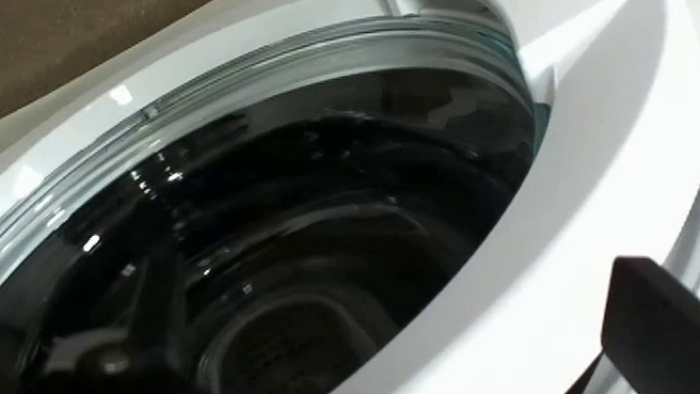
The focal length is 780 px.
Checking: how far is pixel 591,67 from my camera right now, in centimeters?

about 30.4 cm

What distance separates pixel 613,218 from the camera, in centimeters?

about 24.4 cm

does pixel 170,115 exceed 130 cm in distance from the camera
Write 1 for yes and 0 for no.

0

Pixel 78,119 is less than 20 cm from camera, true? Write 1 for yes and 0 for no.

0

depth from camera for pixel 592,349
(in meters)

about 0.235 m

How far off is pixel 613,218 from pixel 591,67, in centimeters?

about 8.1 cm

